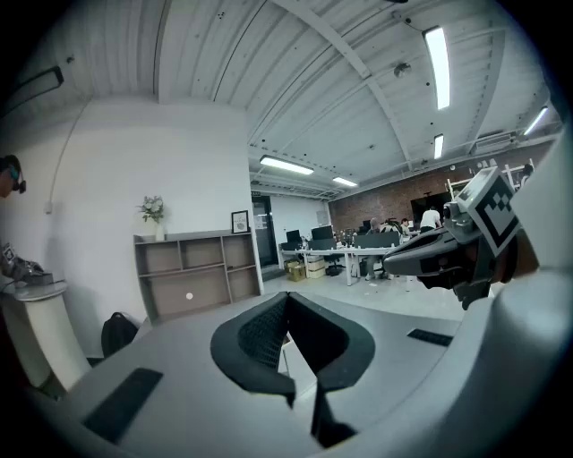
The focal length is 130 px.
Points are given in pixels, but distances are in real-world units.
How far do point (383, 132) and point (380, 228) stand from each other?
75.43 inches

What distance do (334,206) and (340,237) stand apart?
127.84 inches

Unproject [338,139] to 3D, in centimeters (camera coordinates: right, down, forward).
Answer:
(107.8, -176.6, 230.6)

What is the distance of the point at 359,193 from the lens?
15.999 ft

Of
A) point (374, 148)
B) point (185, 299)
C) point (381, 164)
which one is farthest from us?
point (381, 164)

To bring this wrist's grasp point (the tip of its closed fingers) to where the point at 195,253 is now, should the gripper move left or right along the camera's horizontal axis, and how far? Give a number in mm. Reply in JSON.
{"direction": "left", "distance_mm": 700}

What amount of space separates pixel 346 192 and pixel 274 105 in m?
4.603

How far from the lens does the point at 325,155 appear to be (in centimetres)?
284.7

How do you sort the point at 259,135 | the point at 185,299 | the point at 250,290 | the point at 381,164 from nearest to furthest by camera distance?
the point at 185,299, the point at 250,290, the point at 259,135, the point at 381,164

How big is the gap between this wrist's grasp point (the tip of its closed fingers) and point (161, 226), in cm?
109.6

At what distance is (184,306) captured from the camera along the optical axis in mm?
819

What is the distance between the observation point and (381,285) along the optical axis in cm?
215.6

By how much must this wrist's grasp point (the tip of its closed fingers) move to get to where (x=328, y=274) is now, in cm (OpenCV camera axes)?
(117.5, 118.1, 337.4)

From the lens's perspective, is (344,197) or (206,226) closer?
(206,226)

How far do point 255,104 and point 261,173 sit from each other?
5.456ft

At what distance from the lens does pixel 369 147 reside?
2.501m

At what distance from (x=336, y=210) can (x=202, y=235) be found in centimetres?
557.8

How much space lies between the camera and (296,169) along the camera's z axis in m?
2.462

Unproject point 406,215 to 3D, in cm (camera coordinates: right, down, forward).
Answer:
(413.8, -46.4, 366.6)

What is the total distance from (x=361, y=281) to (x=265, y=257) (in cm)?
284.9

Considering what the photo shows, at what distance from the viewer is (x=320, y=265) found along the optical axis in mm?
3521

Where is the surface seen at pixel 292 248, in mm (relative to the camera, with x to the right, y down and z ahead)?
(230, 572, 3938)

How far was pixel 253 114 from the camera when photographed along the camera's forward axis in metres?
1.585

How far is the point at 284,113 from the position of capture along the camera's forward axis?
1.578 m

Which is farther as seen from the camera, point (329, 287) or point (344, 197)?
point (344, 197)

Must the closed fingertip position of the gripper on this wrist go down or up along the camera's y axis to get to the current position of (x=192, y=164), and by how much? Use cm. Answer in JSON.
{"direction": "up", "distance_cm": 61.6}

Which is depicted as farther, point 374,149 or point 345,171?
point 345,171
